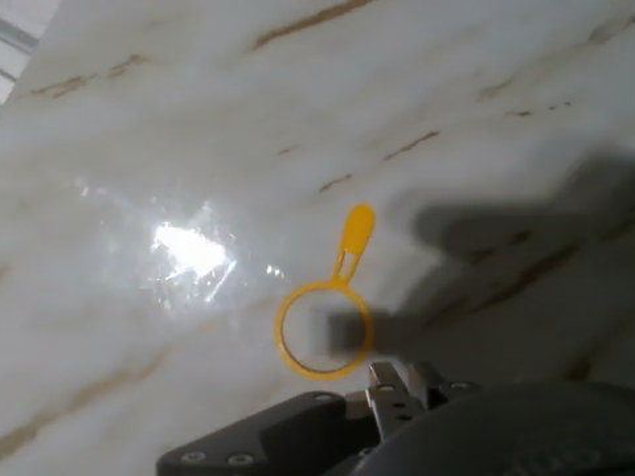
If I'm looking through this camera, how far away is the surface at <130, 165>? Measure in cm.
36.3 centimeters
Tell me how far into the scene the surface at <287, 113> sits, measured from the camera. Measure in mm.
368 millimeters
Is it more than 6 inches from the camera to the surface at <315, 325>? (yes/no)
Yes
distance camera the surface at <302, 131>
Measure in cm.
36.9 centimeters
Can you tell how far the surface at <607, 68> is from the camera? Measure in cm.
37.9 centimeters
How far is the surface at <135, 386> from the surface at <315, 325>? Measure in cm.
11.5 centimeters
